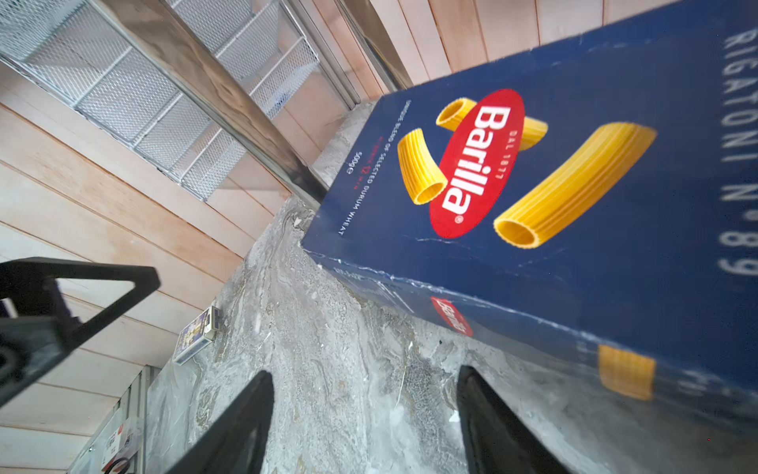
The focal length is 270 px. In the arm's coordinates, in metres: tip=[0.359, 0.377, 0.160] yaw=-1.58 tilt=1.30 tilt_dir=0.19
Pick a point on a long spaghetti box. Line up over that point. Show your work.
Long spaghetti box: pixel (541, 206)
Where the gripper would land: (372, 390)
Error right in the image ≈ 0.079 m
Error up in the image ≈ 0.046 m
Image right, in the arm's axes = (cos(yaw), sin(yaw)) = (cos(-1.58), sin(-1.58)) = (-0.009, -1.000)
Image up, in the arm's axes = (-sin(yaw), cos(yaw)) = (1.000, -0.009)
Move = error right × image right + error up × image up = 0.079 × (-0.009, -1.000) + 0.046 × (1.000, -0.009) = (0.045, -0.079) m
Target = tip + move = (0.359, 0.377) + (0.045, -0.079) = (0.404, 0.298) m
Distance to move = √(0.045² + (-0.079)²) = 0.091 m
Already lined up (within 0.02 m)? 0.091 ≥ 0.02, so no
